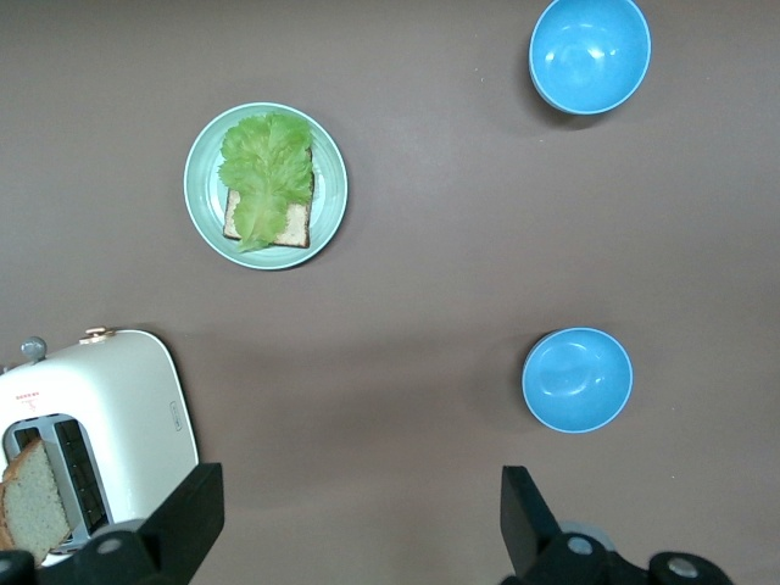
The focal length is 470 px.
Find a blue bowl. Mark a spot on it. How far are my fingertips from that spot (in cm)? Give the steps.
Where the fingertips would meet: at (364, 476), depth: about 16.4 cm
Blue bowl: at (589, 55), depth: about 55.7 cm
Ahead = object depth - fingertip depth = 55.7 - 16.4 = 39.3 cm
Right of the fingertips: about 24.3 cm
Down from the fingertips: about -35.1 cm
Straight-line distance = sqrt(ahead^2 + right^2 + down^2) = sqrt(39.3^2 + 24.3^2 + (-35.1)^2) = 58.0 cm
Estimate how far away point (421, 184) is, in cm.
58.9
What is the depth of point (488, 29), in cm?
56.2
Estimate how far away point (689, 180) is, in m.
0.58
